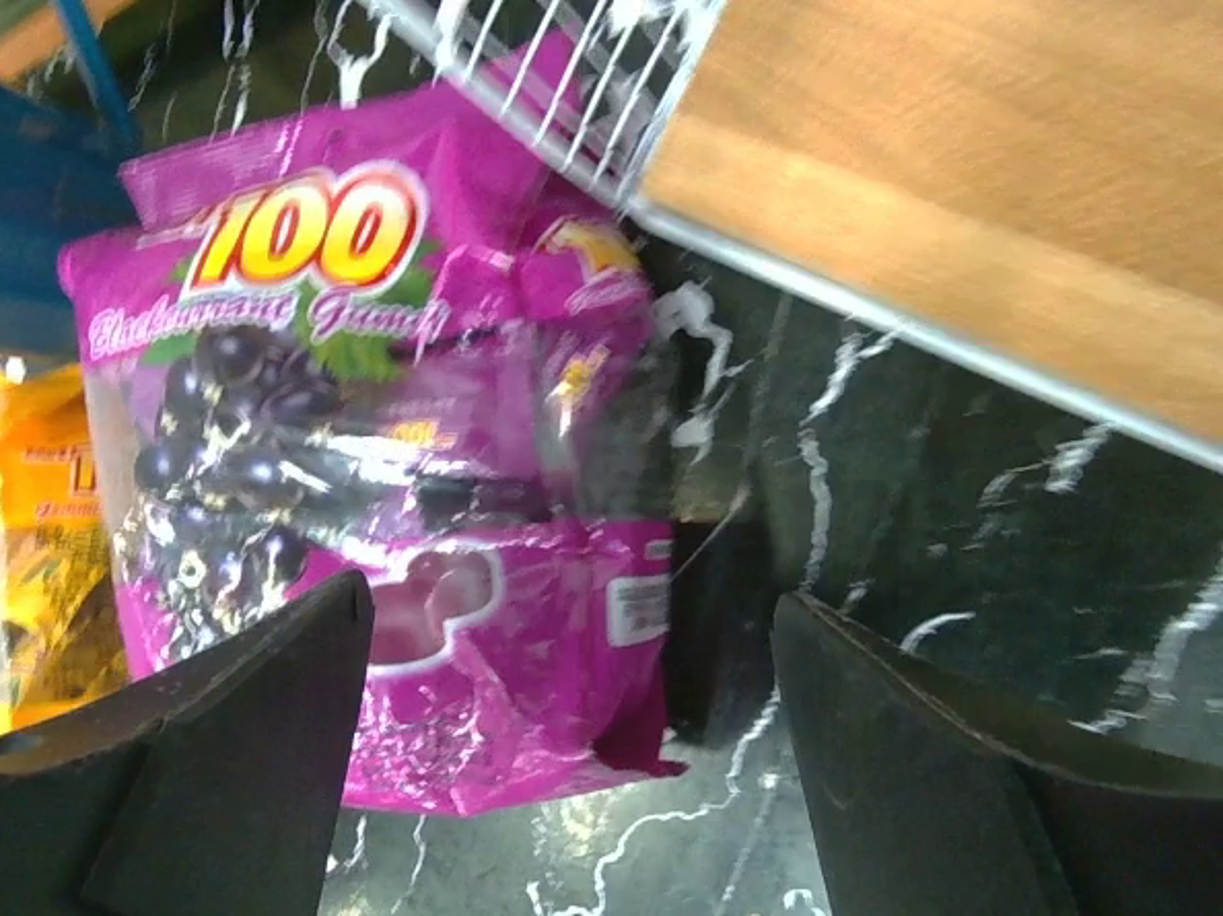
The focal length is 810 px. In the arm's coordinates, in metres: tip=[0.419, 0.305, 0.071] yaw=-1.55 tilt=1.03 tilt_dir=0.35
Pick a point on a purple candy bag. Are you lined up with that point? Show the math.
Purple candy bag: pixel (361, 334)
Where the gripper would land if lowered vertically: (577, 606)
Error right in the image ≈ -0.042 m
Error up in the image ≈ 0.055 m
Image right, in the arm's axes = (cos(yaw), sin(yaw)) = (cos(-1.55), sin(-1.55)) = (0.021, -1.000)
Image up, in the arm's axes = (-sin(yaw), cos(yaw)) = (1.000, 0.021)
Move = error right × image right + error up × image up = -0.042 × (0.021, -1.000) + 0.055 × (1.000, 0.021) = (0.054, 0.043) m
Goal = tip + move = (0.419, 0.305) + (0.054, 0.043) = (0.473, 0.348) m
Length of the move = √(0.054² + 0.043²) = 0.069 m
Lined up (within 0.02 m)? 0.069 ≥ 0.02, so no
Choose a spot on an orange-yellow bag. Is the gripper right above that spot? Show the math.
Orange-yellow bag: pixel (13, 637)
Where the gripper would land if lowered vertically: (577, 606)
Error right in the image ≈ -0.161 m
Error up in the image ≈ -0.011 m
Image right, in the arm's axes = (cos(yaw), sin(yaw)) = (cos(-1.55), sin(-1.55)) = (0.021, -1.000)
Image up, in the arm's axes = (-sin(yaw), cos(yaw)) = (1.000, 0.021)
Move = error right × image right + error up × image up = -0.161 × (0.021, -1.000) + (-0.011) × (1.000, 0.021) = (-0.014, 0.161) m
Goal = tip + move = (0.419, 0.305) + (-0.014, 0.161) = (0.405, 0.466) m
Length of the move = √((-0.014)² + 0.161²) = 0.162 m
Lined up (within 0.02 m)? 0.162 ≥ 0.02, so no
